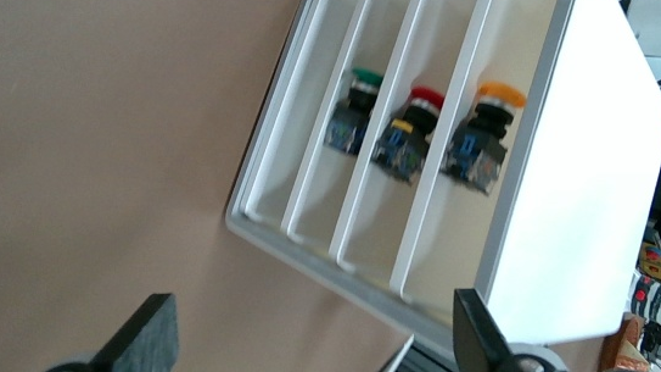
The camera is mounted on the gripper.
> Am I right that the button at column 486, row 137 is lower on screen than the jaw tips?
No
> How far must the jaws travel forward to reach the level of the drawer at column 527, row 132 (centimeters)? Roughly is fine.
About 13cm
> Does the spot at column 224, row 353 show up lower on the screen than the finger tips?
Yes
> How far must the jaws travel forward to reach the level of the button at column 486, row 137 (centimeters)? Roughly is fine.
About 18cm
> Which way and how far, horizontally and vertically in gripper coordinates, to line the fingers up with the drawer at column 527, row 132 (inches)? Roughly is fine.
5in to the right, then 2in up
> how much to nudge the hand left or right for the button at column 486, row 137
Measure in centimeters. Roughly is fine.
11cm to the right
